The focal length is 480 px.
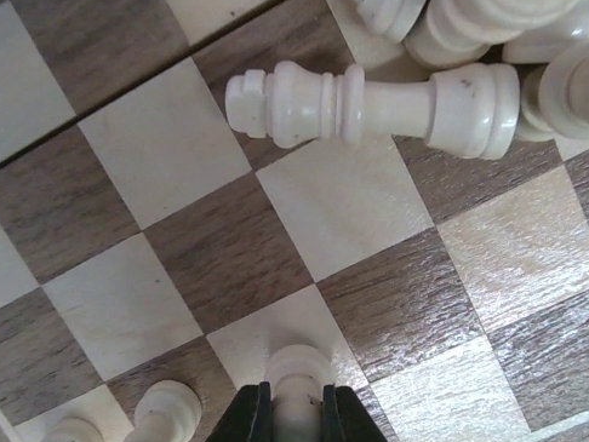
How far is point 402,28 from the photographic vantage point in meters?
0.089

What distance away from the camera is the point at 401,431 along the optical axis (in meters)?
0.118

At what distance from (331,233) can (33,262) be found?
73 mm

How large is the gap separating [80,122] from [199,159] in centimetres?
2.9

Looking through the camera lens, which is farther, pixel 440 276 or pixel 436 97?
pixel 440 276

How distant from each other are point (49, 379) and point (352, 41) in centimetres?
11.2

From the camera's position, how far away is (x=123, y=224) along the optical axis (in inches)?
4.42

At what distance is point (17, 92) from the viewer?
0.356 ft

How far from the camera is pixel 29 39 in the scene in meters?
0.106

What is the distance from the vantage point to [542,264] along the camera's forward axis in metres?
0.108

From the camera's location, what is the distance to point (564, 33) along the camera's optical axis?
0.086 metres

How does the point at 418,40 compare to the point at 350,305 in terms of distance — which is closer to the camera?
the point at 418,40

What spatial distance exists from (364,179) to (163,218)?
47 millimetres

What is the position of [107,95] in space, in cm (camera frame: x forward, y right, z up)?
(10.7, -4.2, 2.8)

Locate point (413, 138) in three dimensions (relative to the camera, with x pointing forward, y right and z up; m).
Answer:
(0.105, 0.026, 0.018)

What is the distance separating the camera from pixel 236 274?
11.3 cm

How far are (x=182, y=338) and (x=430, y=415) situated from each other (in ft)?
0.214

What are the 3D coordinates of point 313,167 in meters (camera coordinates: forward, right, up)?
(0.107, 0.004, 0.012)

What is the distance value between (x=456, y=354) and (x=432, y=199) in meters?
0.039

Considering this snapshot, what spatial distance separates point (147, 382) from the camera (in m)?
0.120
